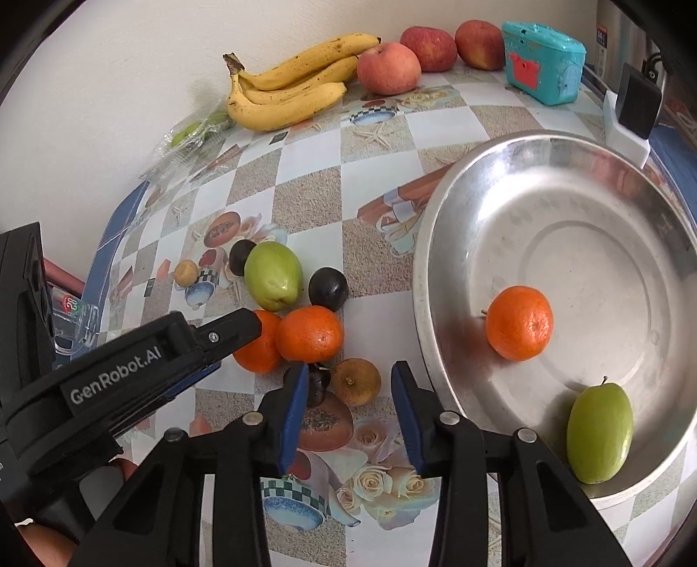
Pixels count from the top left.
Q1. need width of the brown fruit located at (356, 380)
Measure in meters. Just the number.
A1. 0.026

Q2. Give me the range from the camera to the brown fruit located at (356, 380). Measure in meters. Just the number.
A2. 0.130

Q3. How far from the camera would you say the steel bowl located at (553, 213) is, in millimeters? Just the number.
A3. 138

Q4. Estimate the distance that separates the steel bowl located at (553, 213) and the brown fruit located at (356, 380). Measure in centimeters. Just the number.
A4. 17.2

